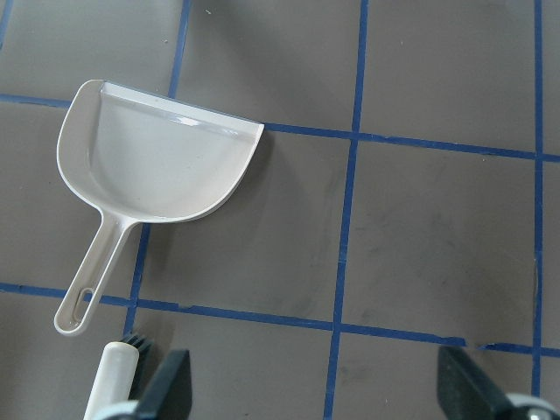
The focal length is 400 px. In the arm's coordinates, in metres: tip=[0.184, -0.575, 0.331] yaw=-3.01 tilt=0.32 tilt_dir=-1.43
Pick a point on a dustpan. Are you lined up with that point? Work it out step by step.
Dustpan: at (163, 163)
Going straight down, the gripper lands at: (294, 320)
Error right in the picture ~ -0.162 m
Error up in the picture ~ 0.194 m
Picture right, in the arm's axes = (cos(yaw), sin(yaw)) = (cos(-3.01), sin(-3.01)) = (-0.991, -0.131)
Picture up, in the arm's axes = (-sin(yaw), cos(yaw)) = (0.131, -0.991)
Move = error right * picture right + error up * picture up = -0.162 * (-0.991, -0.131) + 0.194 * (0.131, -0.991) = (0.186, -0.171) m
New position = tip + move = (0.184, -0.575) + (0.186, -0.171) = (0.370, -0.746) m
Length of the move = sqrt(0.186**2 + (-0.171)**2) = 0.253 m
Lined up (within 0.02 m)? 0.253 >= 0.02, so no
